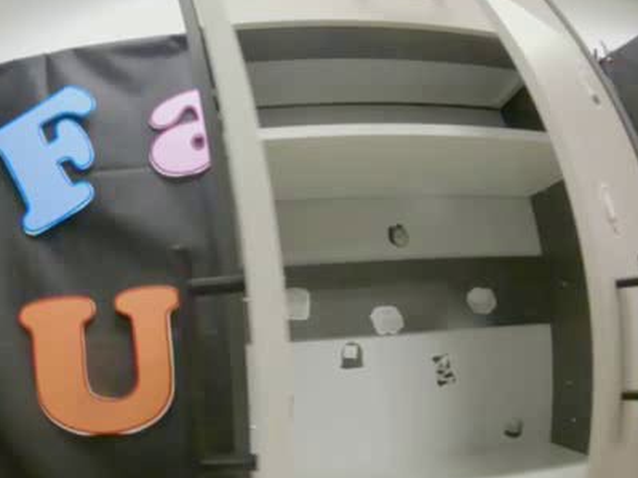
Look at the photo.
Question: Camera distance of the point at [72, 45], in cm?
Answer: about 102.9cm

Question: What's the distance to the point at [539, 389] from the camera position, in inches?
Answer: about 29.3in

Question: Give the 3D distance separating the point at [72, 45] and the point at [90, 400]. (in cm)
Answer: about 91.0cm

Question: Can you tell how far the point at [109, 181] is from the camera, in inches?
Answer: about 37.5in

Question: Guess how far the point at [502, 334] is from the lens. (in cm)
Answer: about 75.1cm

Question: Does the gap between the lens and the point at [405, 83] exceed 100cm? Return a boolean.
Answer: false

